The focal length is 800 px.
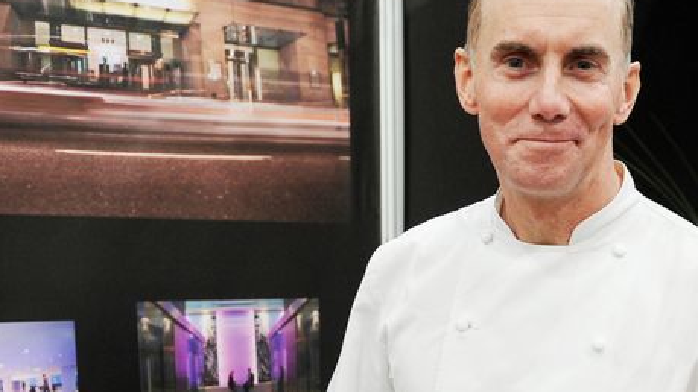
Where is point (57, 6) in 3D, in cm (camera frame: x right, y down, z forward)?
(-55, -36, 157)

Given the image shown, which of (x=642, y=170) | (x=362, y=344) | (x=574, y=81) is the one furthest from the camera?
(x=642, y=170)

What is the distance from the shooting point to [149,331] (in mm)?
1633

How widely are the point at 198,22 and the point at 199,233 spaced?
44cm

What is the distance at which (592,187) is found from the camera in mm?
1117

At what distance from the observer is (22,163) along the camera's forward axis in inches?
60.7

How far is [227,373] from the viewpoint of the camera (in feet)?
5.64

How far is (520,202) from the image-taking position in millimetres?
1154

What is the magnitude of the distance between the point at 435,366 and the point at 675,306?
0.35 meters

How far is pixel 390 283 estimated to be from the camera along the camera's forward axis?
127 centimetres

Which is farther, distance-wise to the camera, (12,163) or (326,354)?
(326,354)

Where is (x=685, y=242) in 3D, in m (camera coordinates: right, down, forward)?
(0.47, 0.06, 1.08)

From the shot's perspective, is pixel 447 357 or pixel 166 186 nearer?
pixel 447 357

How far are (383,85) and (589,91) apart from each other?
2.85ft

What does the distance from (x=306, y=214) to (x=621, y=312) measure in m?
0.87

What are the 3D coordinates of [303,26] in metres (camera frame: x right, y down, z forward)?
(-0.10, -0.38, 1.80)

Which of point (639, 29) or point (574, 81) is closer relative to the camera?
point (574, 81)

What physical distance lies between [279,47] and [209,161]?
0.30 m

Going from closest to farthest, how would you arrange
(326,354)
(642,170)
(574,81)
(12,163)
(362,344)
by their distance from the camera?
(574,81), (362,344), (12,163), (326,354), (642,170)

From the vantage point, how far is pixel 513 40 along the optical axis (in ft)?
3.45

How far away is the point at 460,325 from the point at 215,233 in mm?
710

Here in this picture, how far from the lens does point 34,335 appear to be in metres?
1.54

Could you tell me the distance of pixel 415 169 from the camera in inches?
75.5
